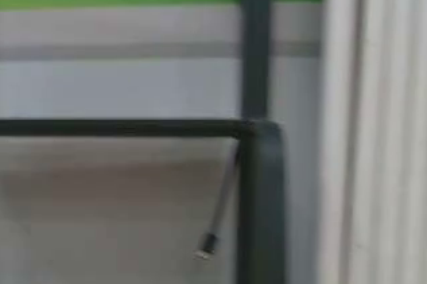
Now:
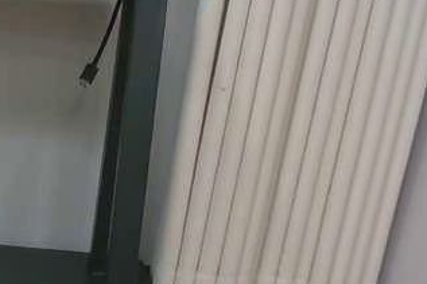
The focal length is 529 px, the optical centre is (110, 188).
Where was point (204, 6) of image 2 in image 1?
[327, 161]
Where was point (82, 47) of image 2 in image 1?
[198, 205]
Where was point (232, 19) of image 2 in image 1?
[362, 172]
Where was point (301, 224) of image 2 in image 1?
out of view
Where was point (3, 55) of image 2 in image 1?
[118, 222]
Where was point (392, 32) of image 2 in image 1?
out of view
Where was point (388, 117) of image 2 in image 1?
out of view
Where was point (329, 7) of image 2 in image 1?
out of view
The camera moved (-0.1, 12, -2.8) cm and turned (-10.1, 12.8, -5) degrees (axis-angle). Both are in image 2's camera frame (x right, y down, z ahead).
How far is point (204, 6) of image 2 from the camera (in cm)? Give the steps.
Match in image 1: (327, 161)
Lens distortion: small
With the camera's turn undone = (327, 161) rotated by (10.1, -12.8, 5) degrees = (207, 84)
Parallax in y = 84 - 6 = 78 px
Pixels from centre = 84 - 188 = -104 px
Depth = (focal length × move down - pixels from centre × move ahead) / parallax = (529 × 12 - (-104) × (-2.8)) / 78 = (6348 - 291.2) / 78 = 6056.8 / 78 = 77.7 cm
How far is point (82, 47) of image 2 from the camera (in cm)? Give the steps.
Match in image 1: (198, 205)
Lens distortion: small
With the camera's turn undone = (198, 205) rotated by (10.1, -12.8, 5) degrees = (81, 114)
Parallax in y = 114 - 47 = 67 px
Pixels from centre = 114 - 188 = -74 px
Depth = (focal length × move down - pixels from centre × move ahead) / parallax = (529 × 12 - (-74) × (-2.8)) / 67 = (6348 - 207.2) / 67 = 6140.8 / 67 = 91.7 cm
